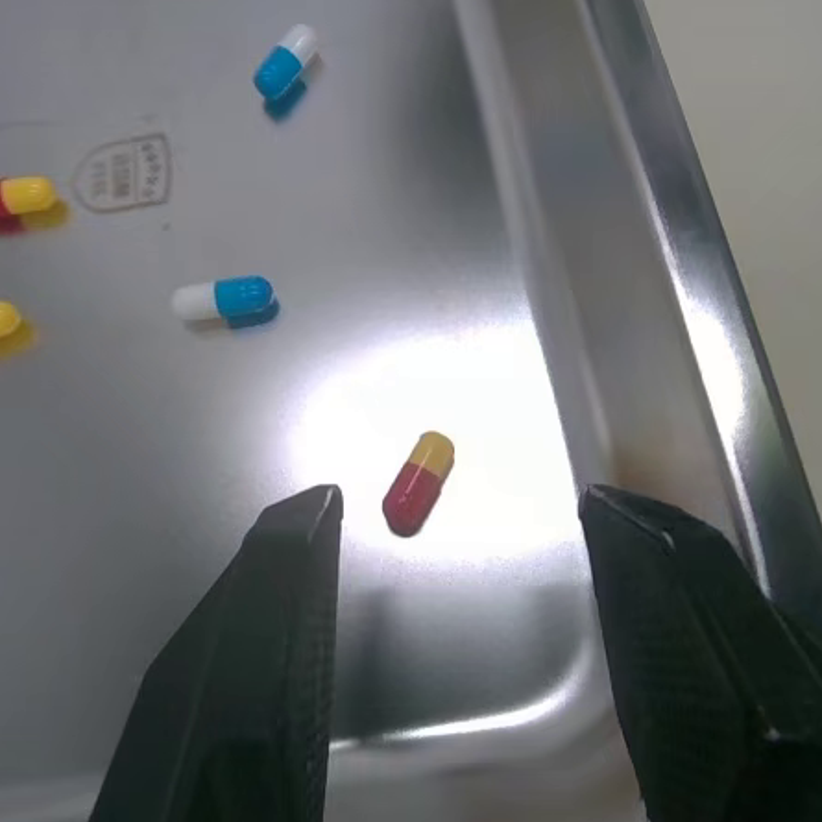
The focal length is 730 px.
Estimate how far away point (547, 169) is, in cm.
14.8
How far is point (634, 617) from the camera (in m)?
0.08
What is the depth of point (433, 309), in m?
0.14
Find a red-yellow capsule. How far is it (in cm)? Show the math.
Location: (418, 479)
Edges: (391, 533), (446, 436)
Span in pixels = sqrt((446 - 391)^2 + (533 - 436)^2) = 112 px
Actual span: about 2.0 cm
Distance from the camera = focal length * actual span / span in pixels = 730 * 2.0 / 112 = 13.0 cm
